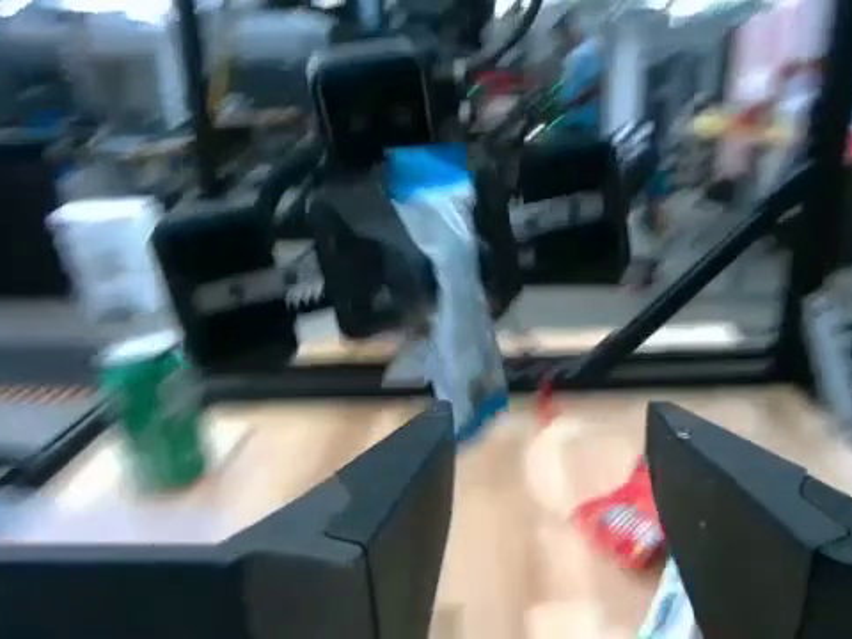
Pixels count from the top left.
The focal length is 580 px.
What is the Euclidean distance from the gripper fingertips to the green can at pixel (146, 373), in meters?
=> about 0.433 meters
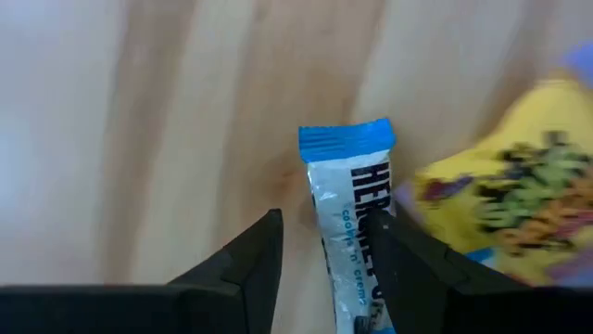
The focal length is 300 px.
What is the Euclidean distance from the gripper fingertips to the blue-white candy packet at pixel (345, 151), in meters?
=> about 0.028 meters
